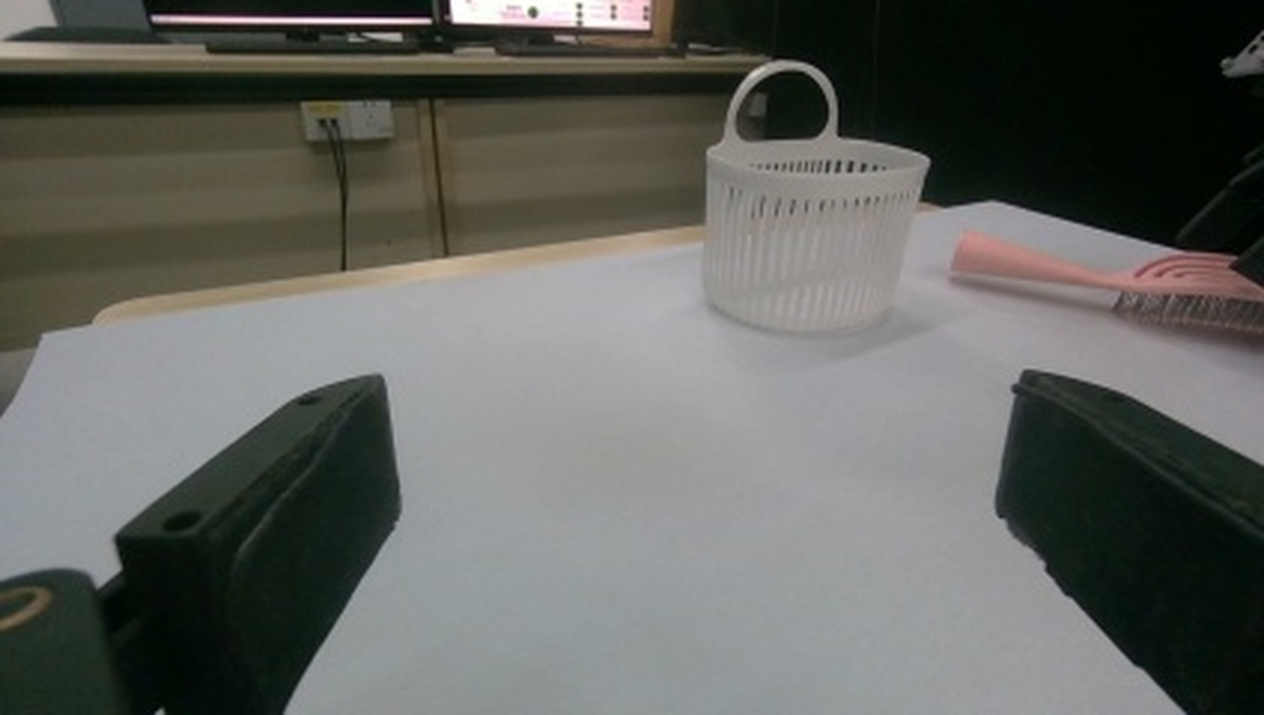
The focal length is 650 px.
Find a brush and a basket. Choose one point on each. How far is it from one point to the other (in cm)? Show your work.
Brush: at (1182, 290), depth ≈ 38.6 cm
Basket: at (809, 198), depth ≈ 33.4 cm
Difference across the image ≈ 24.2 cm
Depth difference = 38.6 - 33.4 = 5.2 cm
Straight-line distance = sqrt(difference across the image^2 + depth difference^2) = sqrt(24.2^2 + 5.2^2) = 24.8 cm
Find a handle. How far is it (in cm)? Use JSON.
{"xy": [788, 67], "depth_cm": 38.4}
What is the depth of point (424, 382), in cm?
31.8
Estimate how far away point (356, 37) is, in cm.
156.9
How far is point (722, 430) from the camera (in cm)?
29.1
